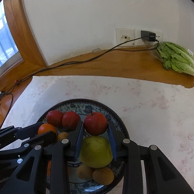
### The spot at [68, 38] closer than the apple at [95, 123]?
no

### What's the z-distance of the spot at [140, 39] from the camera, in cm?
33.7cm

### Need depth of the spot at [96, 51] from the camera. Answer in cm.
36.0cm

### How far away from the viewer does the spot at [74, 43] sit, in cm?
33.3cm

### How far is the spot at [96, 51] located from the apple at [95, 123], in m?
0.340m

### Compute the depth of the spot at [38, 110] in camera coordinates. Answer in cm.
19.7cm

